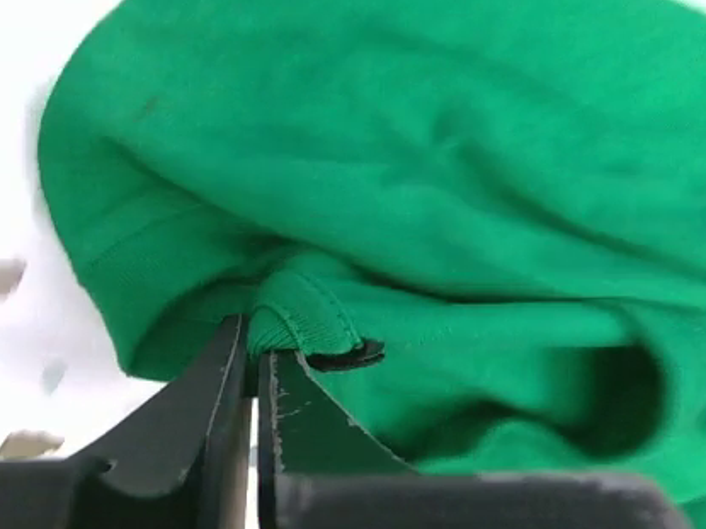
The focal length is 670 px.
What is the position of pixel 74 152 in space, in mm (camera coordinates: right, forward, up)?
(-64, 146, 26)

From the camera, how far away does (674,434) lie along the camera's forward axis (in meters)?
0.20

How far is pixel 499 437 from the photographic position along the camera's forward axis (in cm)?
19.3

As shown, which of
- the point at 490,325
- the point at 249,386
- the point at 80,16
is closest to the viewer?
the point at 249,386

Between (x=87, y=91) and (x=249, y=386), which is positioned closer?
(x=249, y=386)

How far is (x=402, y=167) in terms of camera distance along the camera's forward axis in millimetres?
169

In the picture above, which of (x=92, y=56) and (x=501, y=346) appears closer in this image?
(x=92, y=56)

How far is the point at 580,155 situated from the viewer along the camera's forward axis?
18.3 centimetres

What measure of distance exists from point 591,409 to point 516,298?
0.04 meters

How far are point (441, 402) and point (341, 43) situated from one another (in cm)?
10.1

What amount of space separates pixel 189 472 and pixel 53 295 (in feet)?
0.35

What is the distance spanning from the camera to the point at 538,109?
17.6cm

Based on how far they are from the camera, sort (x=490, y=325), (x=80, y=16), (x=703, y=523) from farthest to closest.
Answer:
(x=703, y=523), (x=490, y=325), (x=80, y=16)

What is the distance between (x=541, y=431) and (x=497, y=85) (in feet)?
0.33

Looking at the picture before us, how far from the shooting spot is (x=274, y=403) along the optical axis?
0.10 metres

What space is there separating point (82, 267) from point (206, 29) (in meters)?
0.06

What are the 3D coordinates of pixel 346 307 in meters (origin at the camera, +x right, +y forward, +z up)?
(-0.002, 0.160, -0.010)

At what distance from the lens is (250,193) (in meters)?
0.15

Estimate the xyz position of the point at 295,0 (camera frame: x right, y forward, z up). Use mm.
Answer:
(-14, 153, 63)

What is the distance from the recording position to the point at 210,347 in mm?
121

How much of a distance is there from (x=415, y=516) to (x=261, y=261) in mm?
128

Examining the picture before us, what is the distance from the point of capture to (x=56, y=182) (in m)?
0.15

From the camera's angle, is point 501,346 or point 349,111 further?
point 501,346
